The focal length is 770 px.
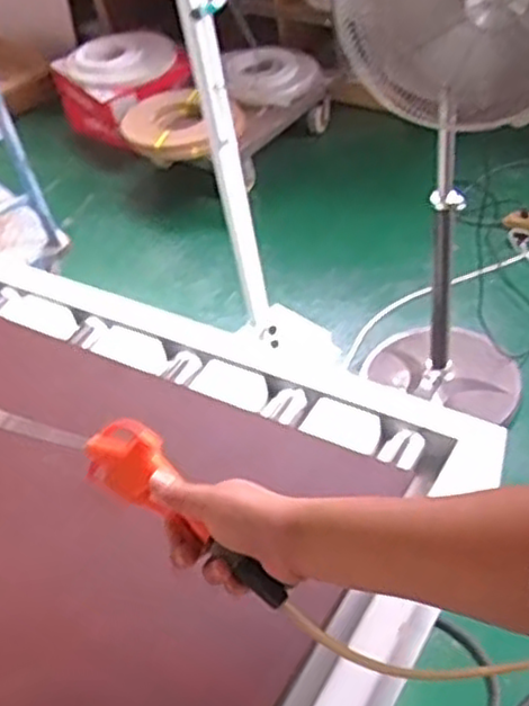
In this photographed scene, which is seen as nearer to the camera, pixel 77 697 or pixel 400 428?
pixel 77 697

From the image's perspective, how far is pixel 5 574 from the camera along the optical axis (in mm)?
800

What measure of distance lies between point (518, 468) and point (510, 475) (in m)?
0.027

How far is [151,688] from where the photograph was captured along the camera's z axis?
0.669 meters

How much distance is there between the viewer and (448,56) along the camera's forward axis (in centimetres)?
136.7

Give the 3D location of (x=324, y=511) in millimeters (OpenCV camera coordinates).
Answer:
(44, 116, 549)

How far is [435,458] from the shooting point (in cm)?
91.1

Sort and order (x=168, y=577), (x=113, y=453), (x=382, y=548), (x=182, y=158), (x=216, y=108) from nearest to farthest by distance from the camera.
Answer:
(x=382, y=548) → (x=113, y=453) → (x=168, y=577) → (x=216, y=108) → (x=182, y=158)

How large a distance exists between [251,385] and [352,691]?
0.450 metres

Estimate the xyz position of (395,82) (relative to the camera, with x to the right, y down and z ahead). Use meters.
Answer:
(0.241, -0.479, 1.441)

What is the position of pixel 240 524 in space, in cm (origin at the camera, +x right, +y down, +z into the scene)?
(-1.7, 12.6, 56.1)

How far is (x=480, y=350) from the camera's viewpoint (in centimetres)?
206.5

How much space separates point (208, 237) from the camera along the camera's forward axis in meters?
2.689

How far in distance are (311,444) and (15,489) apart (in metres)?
0.326

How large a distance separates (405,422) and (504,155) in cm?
206.1

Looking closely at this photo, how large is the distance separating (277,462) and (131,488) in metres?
0.259

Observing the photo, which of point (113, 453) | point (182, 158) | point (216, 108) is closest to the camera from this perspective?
point (113, 453)

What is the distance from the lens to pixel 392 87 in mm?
1446

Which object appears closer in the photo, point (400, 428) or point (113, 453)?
point (113, 453)

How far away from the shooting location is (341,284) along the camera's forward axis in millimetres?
2301

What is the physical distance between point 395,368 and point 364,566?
1.637m

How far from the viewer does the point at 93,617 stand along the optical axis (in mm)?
738

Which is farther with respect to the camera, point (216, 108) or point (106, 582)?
point (216, 108)
